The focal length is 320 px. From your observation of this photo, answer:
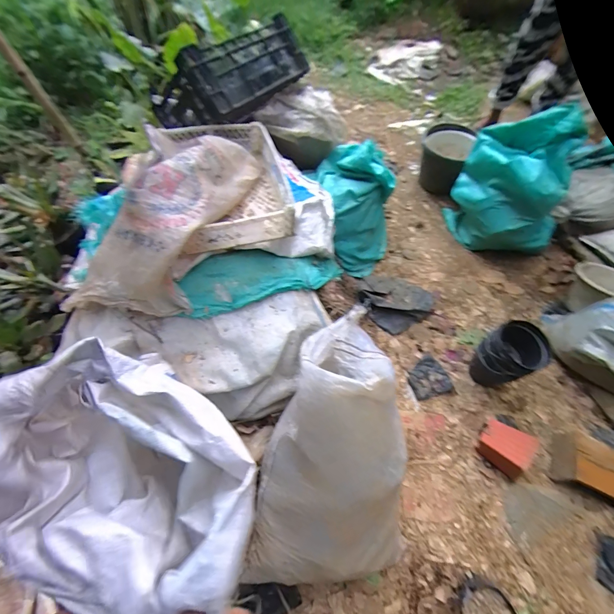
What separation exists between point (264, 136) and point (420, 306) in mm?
924

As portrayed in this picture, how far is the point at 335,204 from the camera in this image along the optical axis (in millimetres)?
1304

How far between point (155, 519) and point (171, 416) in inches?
6.27

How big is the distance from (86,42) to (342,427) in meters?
2.357

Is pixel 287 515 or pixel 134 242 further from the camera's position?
pixel 134 242

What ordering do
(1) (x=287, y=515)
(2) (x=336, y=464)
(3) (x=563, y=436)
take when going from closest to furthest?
(2) (x=336, y=464), (1) (x=287, y=515), (3) (x=563, y=436)

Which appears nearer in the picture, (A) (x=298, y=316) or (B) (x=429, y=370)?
(A) (x=298, y=316)

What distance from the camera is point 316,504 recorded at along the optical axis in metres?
0.728

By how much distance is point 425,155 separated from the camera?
1790mm

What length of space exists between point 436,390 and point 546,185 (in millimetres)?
908

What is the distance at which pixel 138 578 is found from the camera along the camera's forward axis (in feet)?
1.198

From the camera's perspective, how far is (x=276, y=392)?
101.4 cm

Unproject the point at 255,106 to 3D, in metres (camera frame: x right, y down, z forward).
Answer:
(-0.222, -0.860, 1.374)

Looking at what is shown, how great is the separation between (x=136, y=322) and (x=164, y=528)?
658 millimetres

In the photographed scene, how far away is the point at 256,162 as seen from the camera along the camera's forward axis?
1.205 meters

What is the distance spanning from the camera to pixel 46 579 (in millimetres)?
401

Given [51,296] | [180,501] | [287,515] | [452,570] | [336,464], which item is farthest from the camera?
[51,296]

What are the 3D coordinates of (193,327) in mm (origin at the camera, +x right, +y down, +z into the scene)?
(-355, 65, 999)

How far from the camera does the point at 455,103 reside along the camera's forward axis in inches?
90.84

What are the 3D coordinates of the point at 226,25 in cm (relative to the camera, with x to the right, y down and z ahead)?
(-39.9, -140.0, 159.4)

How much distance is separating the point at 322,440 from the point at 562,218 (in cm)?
160.9

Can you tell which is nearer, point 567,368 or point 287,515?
point 287,515

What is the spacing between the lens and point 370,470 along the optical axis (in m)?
0.687
